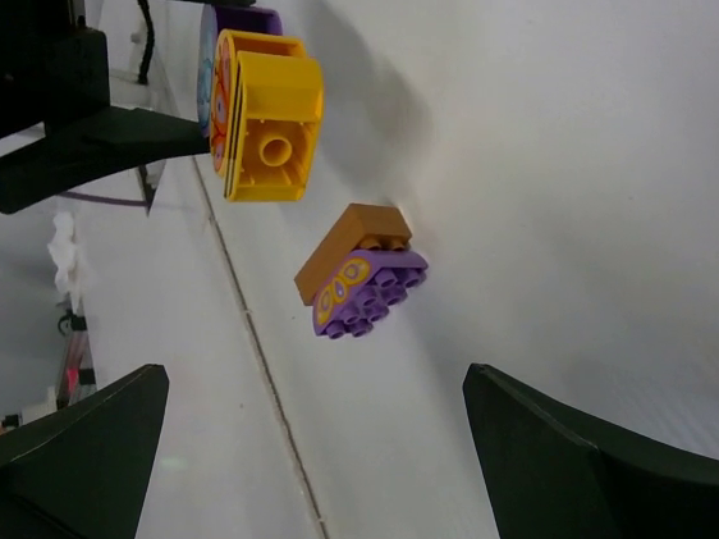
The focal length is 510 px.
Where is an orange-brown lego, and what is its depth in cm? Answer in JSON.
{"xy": [366, 225], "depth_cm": 23.5}
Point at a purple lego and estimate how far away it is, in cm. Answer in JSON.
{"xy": [371, 282], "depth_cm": 23.6}
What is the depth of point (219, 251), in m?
0.43
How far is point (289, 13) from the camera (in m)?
0.34
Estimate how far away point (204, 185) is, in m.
0.46
